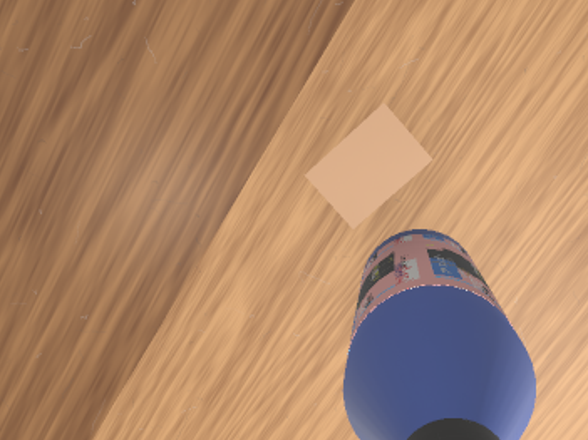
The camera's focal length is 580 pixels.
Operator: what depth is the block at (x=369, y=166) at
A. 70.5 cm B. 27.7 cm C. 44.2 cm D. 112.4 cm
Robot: B
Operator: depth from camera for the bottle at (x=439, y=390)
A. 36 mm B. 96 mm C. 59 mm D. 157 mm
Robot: D
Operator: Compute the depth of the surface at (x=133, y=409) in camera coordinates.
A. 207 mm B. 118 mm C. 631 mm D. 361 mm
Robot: D
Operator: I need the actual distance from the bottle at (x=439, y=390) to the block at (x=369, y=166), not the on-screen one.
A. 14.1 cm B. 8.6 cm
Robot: A
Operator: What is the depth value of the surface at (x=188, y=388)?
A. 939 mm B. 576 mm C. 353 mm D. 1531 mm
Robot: C
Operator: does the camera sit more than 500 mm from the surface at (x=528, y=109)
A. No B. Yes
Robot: A
